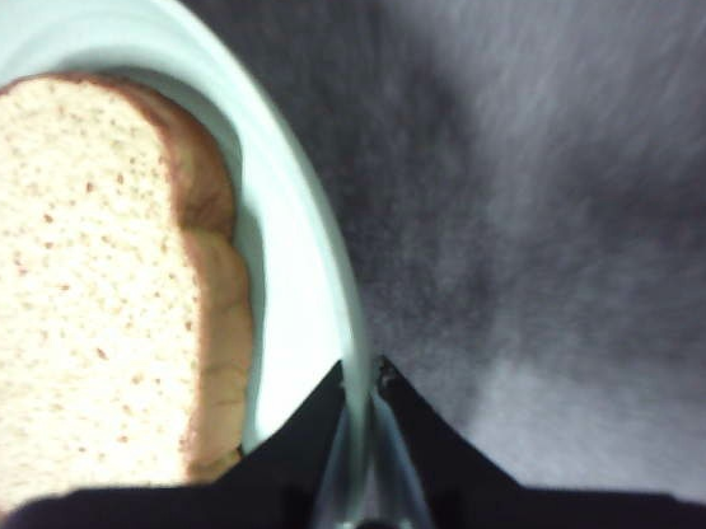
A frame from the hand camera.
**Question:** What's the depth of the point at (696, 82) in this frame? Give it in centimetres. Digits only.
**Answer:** 11.9

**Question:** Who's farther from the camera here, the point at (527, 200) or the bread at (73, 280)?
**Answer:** bread at (73, 280)

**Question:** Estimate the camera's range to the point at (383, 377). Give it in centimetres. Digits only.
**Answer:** 12.0

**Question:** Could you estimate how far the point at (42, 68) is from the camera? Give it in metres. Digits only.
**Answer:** 0.180

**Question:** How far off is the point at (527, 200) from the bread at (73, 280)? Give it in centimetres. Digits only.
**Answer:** 12.8

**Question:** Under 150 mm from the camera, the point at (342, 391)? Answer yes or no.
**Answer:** yes

